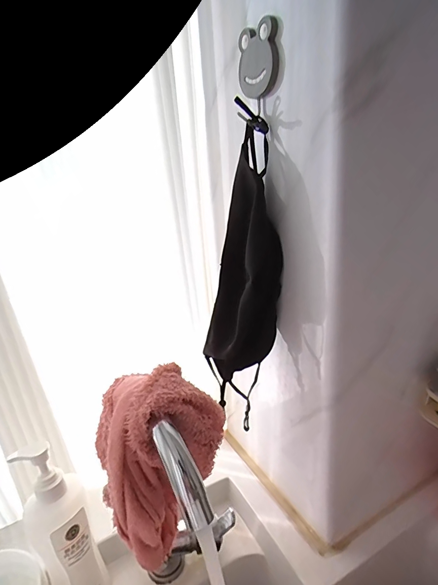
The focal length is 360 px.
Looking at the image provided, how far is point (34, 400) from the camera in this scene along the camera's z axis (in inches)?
18.25

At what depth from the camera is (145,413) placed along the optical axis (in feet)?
0.923

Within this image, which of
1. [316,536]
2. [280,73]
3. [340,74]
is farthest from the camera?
[316,536]

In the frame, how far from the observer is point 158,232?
0.491 metres

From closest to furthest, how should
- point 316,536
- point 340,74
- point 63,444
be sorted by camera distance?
point 340,74 < point 316,536 < point 63,444

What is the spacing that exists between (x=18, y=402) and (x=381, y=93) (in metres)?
0.584

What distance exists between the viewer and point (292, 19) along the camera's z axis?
0.499 m

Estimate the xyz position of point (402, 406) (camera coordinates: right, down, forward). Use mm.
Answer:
(270, 167, 528)

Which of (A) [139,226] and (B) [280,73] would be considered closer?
(B) [280,73]

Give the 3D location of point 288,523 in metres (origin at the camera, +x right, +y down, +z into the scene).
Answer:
(0.091, 0.302, 0.471)

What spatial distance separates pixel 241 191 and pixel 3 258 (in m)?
0.297

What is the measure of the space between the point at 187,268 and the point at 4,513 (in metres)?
0.424

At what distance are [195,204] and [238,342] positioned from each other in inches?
8.26

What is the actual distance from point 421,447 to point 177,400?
0.430m

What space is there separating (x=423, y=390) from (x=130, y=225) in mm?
423

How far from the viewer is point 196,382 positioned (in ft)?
1.850

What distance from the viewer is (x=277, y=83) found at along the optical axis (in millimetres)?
341

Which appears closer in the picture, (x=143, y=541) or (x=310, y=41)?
(x=143, y=541)

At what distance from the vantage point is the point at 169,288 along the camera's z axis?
0.522 metres

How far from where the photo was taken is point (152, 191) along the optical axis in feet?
1.546

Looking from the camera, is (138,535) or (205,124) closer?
(138,535)

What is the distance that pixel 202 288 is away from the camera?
536 millimetres

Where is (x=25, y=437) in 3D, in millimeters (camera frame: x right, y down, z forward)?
(-253, 189, 468)
